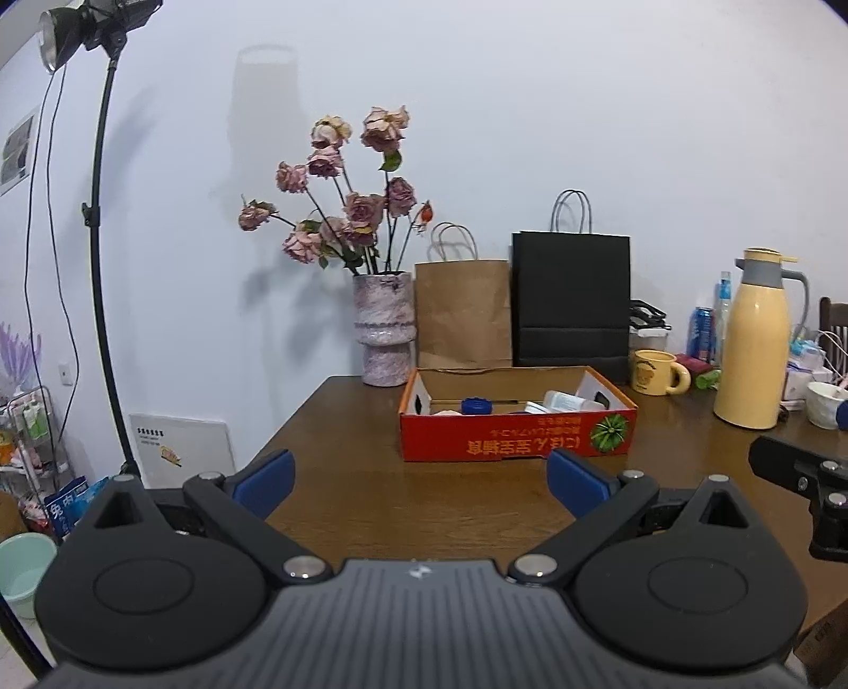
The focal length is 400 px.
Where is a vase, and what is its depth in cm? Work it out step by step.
Pixel: (384, 326)
Edge pixels: (355, 332), (415, 328)
Size in pixels = sqrt((415 - 355)^2 + (332 - 328)^2) = 60 px
True size: about 12.8 cm
Distance = focal length * true size / size in pixels = 400 * 12.8 / 60 = 85.3 cm
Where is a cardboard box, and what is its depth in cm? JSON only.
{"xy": [498, 436], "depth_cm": 50.9}
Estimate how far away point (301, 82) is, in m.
0.810
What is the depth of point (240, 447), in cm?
105.7
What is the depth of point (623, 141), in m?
0.794
